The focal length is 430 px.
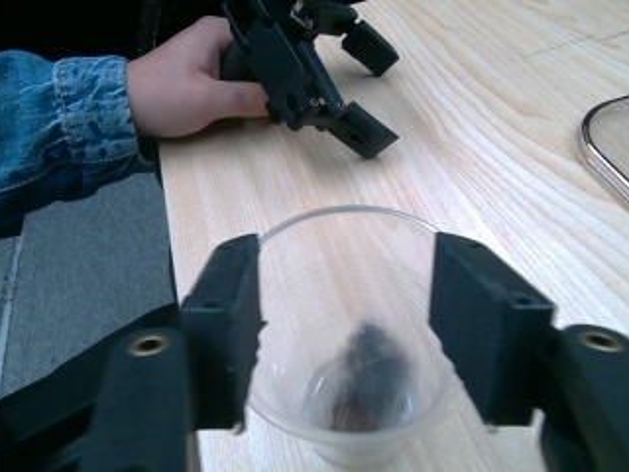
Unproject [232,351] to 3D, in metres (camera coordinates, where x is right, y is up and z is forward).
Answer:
(-0.014, -0.019, 0.072)

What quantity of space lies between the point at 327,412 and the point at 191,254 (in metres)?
0.119

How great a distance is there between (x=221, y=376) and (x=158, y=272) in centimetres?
101.4

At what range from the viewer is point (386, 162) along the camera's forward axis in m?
0.278

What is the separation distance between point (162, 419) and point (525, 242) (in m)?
0.221

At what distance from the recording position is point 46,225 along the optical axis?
3.777 ft

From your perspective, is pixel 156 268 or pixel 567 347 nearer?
pixel 567 347

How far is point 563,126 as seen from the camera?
279 mm

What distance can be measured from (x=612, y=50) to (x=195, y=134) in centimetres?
32.1

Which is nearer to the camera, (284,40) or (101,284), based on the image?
(284,40)

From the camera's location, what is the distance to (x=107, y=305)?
97.3 cm

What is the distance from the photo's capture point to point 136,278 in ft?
3.325

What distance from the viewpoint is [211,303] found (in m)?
0.072

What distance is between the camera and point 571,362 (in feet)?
0.207

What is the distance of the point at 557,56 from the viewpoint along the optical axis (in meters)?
0.328

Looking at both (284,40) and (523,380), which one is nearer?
(523,380)

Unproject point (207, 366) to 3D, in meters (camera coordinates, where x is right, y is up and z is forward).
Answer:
(-0.018, -0.022, 0.071)

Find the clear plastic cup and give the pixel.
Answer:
(346, 335)
